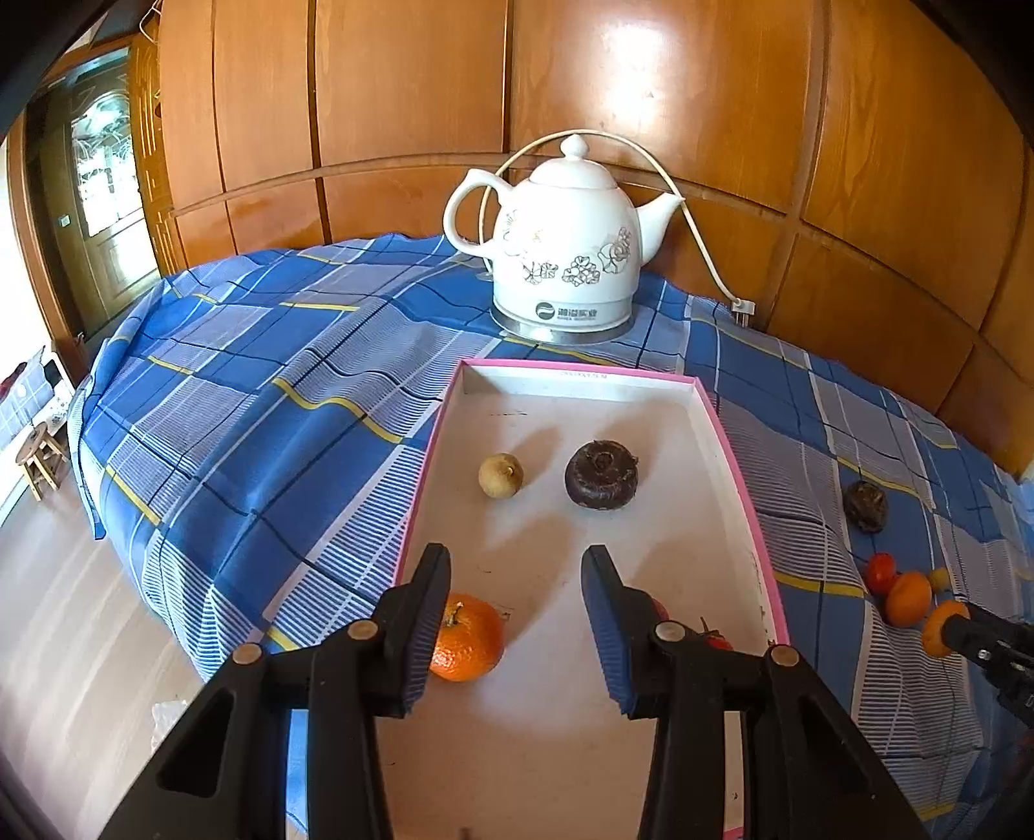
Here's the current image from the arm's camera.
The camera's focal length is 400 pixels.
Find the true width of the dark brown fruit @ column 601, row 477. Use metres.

Approx. 0.042 metres.

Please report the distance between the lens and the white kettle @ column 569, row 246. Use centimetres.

Approx. 30.6 centimetres.

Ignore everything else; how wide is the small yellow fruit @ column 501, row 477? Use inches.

Approx. 1.0 inches.

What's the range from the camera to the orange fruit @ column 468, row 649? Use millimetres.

Approx. 145 millimetres.

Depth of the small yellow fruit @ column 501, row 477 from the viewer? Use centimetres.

Approx. 22.3 centimetres.

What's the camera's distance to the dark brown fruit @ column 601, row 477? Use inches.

Approx. 8.7 inches.

